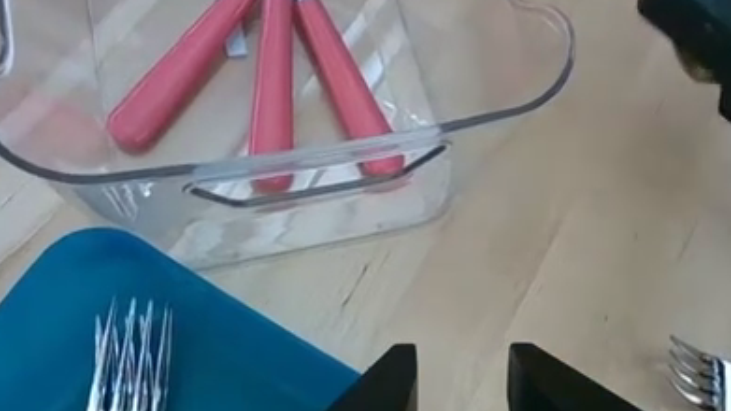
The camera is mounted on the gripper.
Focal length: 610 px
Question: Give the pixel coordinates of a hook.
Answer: I don't see any hook in this image.

Question: If I wanted my jaws lined up with the blue tray located at column 6, row 406, how far would I slide sideways?
Answer: To line the gripper up with the blue tray located at column 6, row 406, it needs to move 140 mm to the left.

